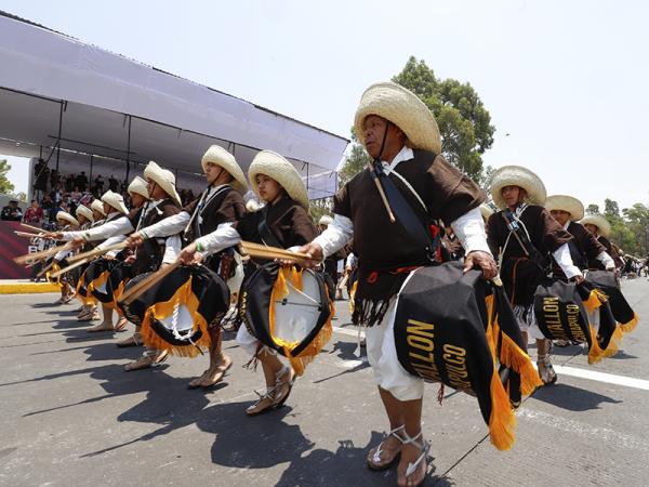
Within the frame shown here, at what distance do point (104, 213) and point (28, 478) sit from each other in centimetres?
495

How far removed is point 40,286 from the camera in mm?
10180

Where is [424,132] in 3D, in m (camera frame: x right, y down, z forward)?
(0.55, -0.61, 2.33)

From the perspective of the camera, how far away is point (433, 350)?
181cm

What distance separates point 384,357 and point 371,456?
63 cm

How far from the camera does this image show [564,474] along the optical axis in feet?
7.29

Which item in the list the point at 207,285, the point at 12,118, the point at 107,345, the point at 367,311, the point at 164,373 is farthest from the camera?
the point at 12,118

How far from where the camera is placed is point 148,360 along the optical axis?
413 cm

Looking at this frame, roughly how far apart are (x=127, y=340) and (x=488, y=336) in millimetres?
4506

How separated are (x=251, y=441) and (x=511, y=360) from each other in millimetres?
1574

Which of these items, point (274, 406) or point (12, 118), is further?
point (12, 118)

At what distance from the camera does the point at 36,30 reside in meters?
9.89

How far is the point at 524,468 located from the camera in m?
2.28

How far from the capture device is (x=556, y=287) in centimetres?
364

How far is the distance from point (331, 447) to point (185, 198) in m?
18.8

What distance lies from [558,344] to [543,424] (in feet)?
11.0

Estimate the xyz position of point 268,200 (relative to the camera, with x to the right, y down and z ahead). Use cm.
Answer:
(-43, -33, 329)

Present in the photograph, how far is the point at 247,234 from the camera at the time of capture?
128 inches

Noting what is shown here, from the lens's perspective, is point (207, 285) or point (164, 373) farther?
point (164, 373)

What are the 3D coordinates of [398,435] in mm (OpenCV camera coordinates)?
(391, 1012, 2234)

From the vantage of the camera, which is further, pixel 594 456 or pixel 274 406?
pixel 274 406

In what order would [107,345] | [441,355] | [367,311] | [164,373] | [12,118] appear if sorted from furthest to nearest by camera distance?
[12,118] → [107,345] → [164,373] → [367,311] → [441,355]

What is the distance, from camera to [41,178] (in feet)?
50.8
